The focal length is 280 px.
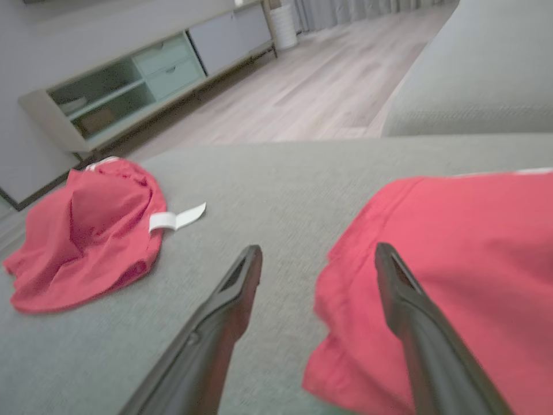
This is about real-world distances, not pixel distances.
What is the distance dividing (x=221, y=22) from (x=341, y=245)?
2611 mm

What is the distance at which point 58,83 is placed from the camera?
174.0cm

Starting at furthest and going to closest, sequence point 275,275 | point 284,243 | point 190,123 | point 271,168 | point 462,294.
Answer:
point 190,123 → point 271,168 → point 284,243 → point 275,275 → point 462,294

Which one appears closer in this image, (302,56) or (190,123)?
(190,123)

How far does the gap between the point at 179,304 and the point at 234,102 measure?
6.813ft

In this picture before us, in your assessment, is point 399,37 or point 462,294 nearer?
point 462,294

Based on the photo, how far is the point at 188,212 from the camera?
12.35 inches

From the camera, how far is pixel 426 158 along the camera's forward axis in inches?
10.17

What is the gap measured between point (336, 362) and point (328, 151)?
259mm

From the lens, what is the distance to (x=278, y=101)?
5.939ft

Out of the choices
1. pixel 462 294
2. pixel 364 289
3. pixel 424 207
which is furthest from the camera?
pixel 424 207

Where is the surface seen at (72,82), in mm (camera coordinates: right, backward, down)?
(-1187, -1846, -731)

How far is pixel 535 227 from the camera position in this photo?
0.10m

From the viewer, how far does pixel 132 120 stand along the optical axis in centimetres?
196.0

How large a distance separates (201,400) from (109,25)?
2.59 metres

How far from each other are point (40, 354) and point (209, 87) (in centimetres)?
286.8

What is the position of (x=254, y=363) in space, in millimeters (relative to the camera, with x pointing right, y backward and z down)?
(-12, -157, 88)

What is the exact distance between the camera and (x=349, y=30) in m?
2.87

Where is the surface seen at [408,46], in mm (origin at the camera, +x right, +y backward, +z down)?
(875, -1857, -1071)

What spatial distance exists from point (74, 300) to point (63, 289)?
0.03m

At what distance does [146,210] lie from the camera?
352mm

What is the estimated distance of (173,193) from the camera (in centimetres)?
37.3

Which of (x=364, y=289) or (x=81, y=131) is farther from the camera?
(x=81, y=131)
